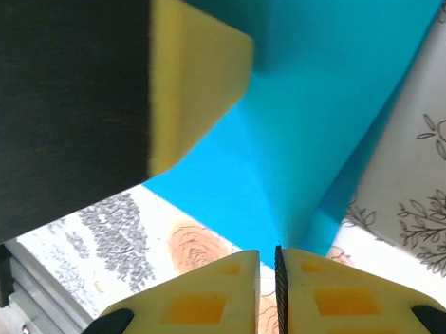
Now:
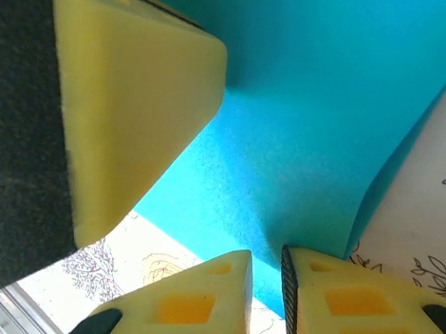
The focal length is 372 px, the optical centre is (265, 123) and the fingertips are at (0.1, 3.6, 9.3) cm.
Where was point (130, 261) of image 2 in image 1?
[161, 237]
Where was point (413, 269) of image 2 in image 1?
[399, 213]
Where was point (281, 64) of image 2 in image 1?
[292, 53]
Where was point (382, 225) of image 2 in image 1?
[374, 177]
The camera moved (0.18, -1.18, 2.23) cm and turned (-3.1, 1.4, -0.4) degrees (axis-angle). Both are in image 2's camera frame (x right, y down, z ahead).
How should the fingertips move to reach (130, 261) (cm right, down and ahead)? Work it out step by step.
Same point in image 1: (161, 237)
Lens distortion: small
With the camera's turn undone = (161, 237) rotated by (3.1, -1.4, 0.4) degrees = (152, 215)
Disparity in y = 215 − 261 = -46 px
Pixels from centre = 215 − 123 = 92 px
Depth = (focal length × move down − pixels from centre × move ahead) / disparity = (372 × (-1.18) − 92 × 2.23) / (-46) = (-438.96 − 205.16) / (-46) = -644.12 / (-46) = 14.0 cm
Right of the camera = (x − centre x) × depth / focal length = (130 − 265) × 14.0 / 372 = -5.1 cm
Down from the camera = (y − centre y) × depth / focal length = (261 − 123) × 14.0 / 372 = 5.2 cm
From the fingertips = (right, down, depth) − fingertips = (-5.1, 5.2, 14.0) − (0.1, 3.6, 9.3) = (-5.2, 1.6, 4.7) cm
Between the fingers? no
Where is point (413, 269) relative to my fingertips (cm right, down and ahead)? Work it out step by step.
Same point in image 1: (399, 213)
Lens distortion: small
With the camera's turn undone = (399, 213) rotated by (3.1, -1.4, 0.4) degrees = (387, 192)
Disparity in y = 192 − 269 = -77 px
Pixels from centre = 192 − 123 = 69 px
Depth = (focal length × move down − pixels from centre × move ahead) / disparity = (372 × (-1.18) − 69 × 2.23) / (-77) = (-438.96 − 153.87) / (-77) = -592.83 / (-77) = 7.7 cm
Right of the camera = (x − centre x) × depth / focal length = (413 − 265) × 7.7 / 372 = 3.1 cm
Down from the camera = (y − centre y) × depth / focal length = (269 − 123) × 7.7 / 372 = 3.0 cm
From the fingertips = (right, down, depth) − fingertips = (3.1, 3.0, 7.7) − (0.1, 3.6, 9.3) = (3.0, -0.6, -1.6) cm
Between the fingers? maybe
